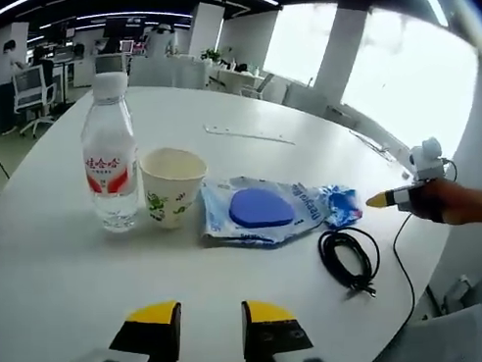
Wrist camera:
- Length of the paper cup (longest side)?
- Maybe 90 millimeters.
- quick check: the paper cup or the thin pale strip closer to cam?
- Looks like the paper cup.
- How far away does the blue lid sit from the point where this was shot?
- It's 299 millimeters away.
